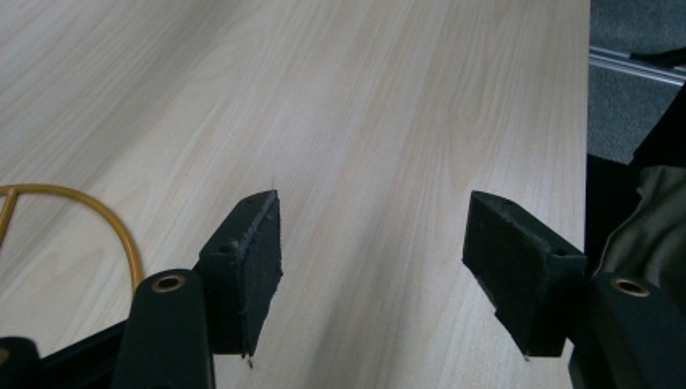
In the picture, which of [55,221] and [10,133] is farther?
[10,133]

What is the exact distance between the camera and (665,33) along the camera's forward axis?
1.294 meters

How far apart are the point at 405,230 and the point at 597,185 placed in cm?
28.9

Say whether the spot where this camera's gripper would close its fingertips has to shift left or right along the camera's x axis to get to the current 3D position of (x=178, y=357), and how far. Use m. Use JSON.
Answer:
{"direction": "left", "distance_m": 0.034}

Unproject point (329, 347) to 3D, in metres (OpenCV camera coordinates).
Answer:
(-0.006, 0.070, 0.160)

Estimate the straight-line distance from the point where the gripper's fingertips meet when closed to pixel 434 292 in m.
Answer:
0.079

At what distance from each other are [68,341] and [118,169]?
9.3 cm

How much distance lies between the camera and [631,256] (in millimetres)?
274

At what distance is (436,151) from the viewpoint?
8.32 inches

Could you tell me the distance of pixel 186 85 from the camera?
0.770 feet

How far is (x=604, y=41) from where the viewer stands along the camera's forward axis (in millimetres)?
1269

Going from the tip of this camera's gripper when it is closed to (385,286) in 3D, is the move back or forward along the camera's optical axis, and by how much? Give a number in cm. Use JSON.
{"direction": "forward", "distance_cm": 6.0}

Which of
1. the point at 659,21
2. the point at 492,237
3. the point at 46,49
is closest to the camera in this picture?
the point at 492,237

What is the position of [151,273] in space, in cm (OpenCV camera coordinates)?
(-9.6, 3.9, 17.5)

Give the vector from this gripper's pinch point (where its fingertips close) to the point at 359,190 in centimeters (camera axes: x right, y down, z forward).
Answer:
(0.0, -1.0, 8.5)

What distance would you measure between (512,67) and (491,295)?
0.210 m

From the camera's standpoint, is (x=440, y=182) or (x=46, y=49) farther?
(x=46, y=49)

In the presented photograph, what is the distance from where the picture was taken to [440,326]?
164mm

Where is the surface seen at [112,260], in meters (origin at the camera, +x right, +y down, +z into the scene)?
(-0.117, 0.033, 0.177)

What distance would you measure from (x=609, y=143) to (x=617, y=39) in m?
0.509

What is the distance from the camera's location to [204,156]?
208 millimetres

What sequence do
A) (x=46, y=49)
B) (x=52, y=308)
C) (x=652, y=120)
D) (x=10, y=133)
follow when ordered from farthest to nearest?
(x=652, y=120) → (x=46, y=49) → (x=10, y=133) → (x=52, y=308)

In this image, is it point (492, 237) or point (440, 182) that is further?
point (440, 182)

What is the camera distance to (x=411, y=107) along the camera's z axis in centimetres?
22.7

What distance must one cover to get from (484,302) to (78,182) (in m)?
0.229

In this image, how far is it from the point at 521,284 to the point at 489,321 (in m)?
0.101

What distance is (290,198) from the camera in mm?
195
